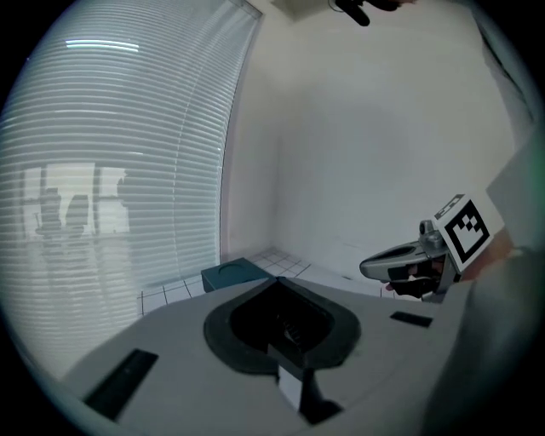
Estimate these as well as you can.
Point (187,211) appears at a camera distance of 380 mm.
Point (298,212) appears at a camera distance of 576 mm.
Point (253,246) appears at a camera distance of 574 mm.
Point (336,247) appears at a camera distance of 468 mm.
Point (370,240) appears at a camera distance of 386 mm.
Point (274,162) appears at a camera distance of 608 mm.
